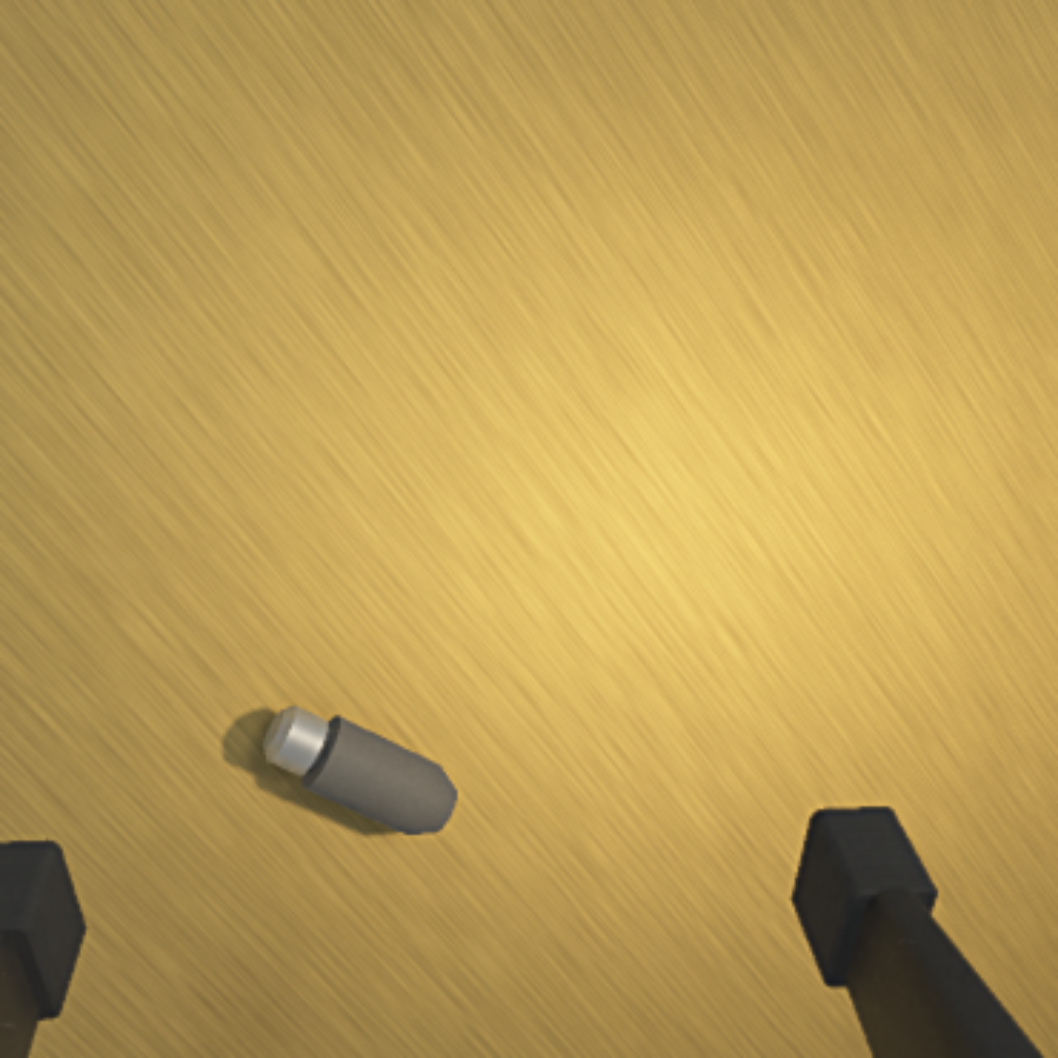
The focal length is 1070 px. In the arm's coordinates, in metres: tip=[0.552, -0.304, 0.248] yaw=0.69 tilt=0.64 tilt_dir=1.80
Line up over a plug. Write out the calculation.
Plug: pixel (361, 770)
Spot straight below the gripper: (244, 741)
Offset right in the image ≈ 0.026 m
Offset up in the image ≈ -0.007 m
Image right, in the arm's axes = (cos(yaw), sin(yaw)) = (cos(0.69), sin(0.69)) = (0.771, 0.637)
Image up, in the arm's axes = (-sin(yaw), cos(yaw)) = (-0.637, 0.771)
Move = offset right × image right + offset up × image up = 0.026 × (0.771, 0.637) + (-0.007) × (-0.637, 0.771) = (0.025, 0.011) m
New position = tip + move = (0.552, -0.304) + (0.025, 0.011) = (0.577, -0.293) m
Distance to move = √(0.025² + 0.011²) = 0.027 m
Lined up already (within 0.02 m)? 0.027 ≥ 0.02, so no
